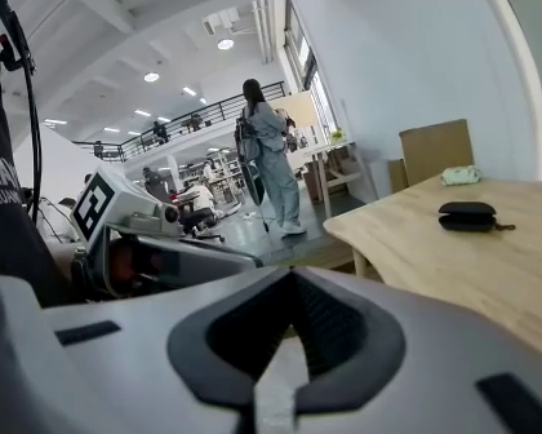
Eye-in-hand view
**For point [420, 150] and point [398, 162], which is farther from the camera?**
point [398, 162]

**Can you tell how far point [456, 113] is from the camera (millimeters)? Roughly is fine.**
639

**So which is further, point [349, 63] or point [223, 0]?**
point [349, 63]

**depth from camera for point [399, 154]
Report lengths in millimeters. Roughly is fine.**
1336

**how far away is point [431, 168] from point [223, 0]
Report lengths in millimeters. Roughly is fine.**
2181

